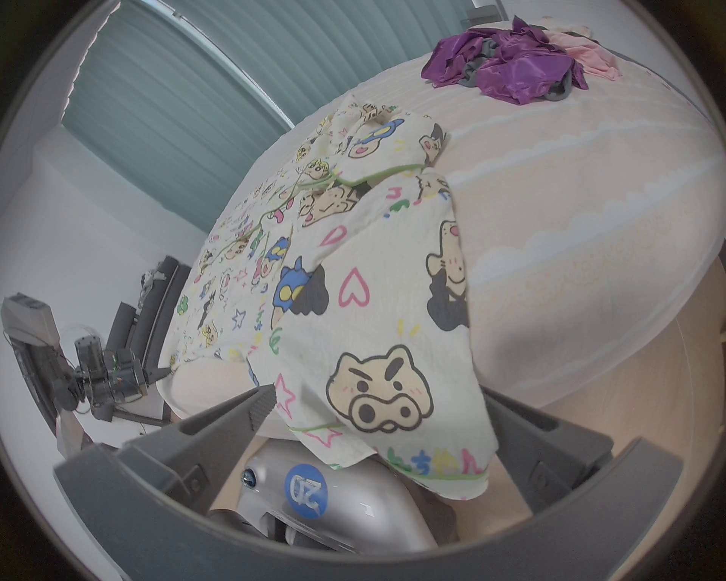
### In this picture, how far from the camera is pixel (462, 333) in cm?
7.9 centimeters.

### Is pixel (380, 403) nearer to the camera than pixel (192, 225), or the other way round?
Pixel (380, 403).

### closer one? pixel (225, 379) / pixel (435, 429)
Pixel (435, 429).

### Measure how far pixel (497, 185) and pixel (462, 333) are from each other. [cm]
10.1 centimeters.

### In terms of distance to the camera, which is greater: pixel (497, 185) or pixel (424, 452)?
Pixel (497, 185).

